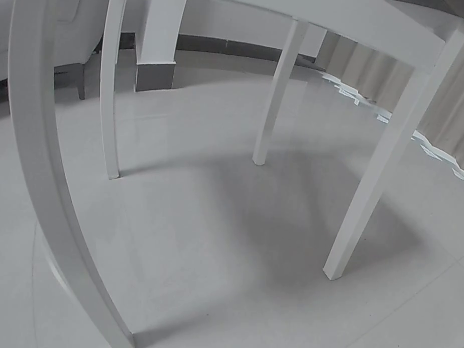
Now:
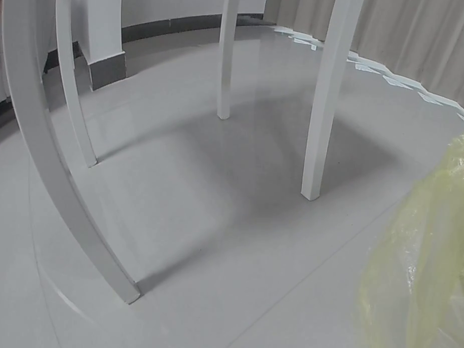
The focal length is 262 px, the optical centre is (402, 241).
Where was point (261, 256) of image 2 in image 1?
[271, 336]
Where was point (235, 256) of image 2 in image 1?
[244, 330]
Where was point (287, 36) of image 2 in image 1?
[333, 86]
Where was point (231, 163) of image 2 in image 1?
[256, 218]
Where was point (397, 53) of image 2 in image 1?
[439, 126]
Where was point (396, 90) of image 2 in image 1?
[430, 161]
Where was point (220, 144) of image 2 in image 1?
[249, 193]
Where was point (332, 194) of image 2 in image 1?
[354, 276]
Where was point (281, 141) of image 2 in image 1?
[311, 203]
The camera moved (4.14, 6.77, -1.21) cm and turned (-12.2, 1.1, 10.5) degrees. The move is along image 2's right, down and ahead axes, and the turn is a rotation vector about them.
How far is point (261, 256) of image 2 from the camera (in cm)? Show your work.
Same point in image 1: (271, 336)
Lens distortion: too large to triangulate
Depth ~ 35.7 cm
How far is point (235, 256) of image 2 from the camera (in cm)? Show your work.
Same point in image 1: (244, 330)
Lens distortion: too large to triangulate
Depth ~ 34.1 cm
